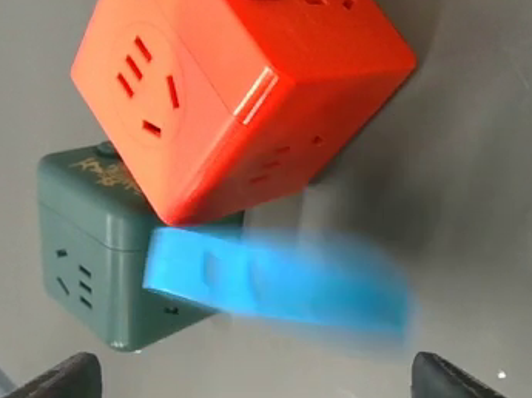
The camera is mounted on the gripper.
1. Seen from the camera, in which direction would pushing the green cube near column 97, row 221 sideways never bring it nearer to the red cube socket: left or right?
left
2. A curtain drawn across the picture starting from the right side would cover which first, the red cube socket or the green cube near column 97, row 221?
the red cube socket
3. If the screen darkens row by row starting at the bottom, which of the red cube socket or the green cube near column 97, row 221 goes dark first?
the green cube
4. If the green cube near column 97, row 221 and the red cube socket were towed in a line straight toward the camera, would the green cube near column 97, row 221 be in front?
no
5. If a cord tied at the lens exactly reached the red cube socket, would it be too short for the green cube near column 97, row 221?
yes
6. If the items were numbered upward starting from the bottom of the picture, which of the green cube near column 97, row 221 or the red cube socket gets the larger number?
the red cube socket
